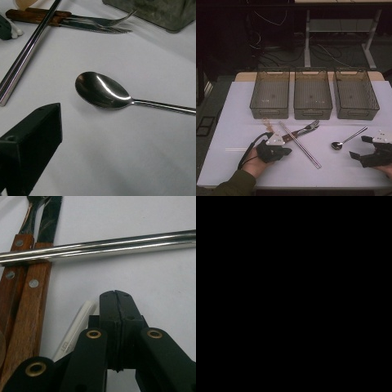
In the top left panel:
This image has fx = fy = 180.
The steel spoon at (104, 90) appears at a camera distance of 0.155 m.
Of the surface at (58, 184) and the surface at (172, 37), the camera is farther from the surface at (172, 37).
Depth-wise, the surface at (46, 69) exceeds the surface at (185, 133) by 0.080 m.
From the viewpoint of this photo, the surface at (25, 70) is 0.213 m away.
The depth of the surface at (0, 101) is 0.181 m.
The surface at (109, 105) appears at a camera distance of 0.152 m.
